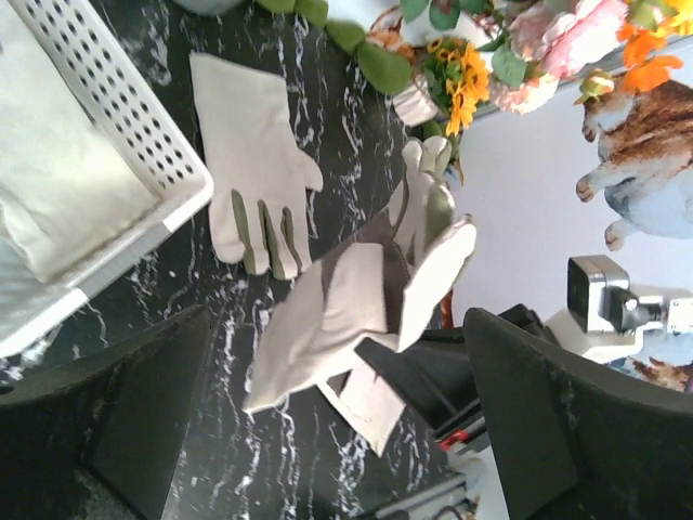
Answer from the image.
**Question:** To reach the glove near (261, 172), what x, y, z offset in m should be added to the fingertip position? Axes are the camera's: x forward, y left, z up.
**Answer:** (0.364, 0.092, 0.129)

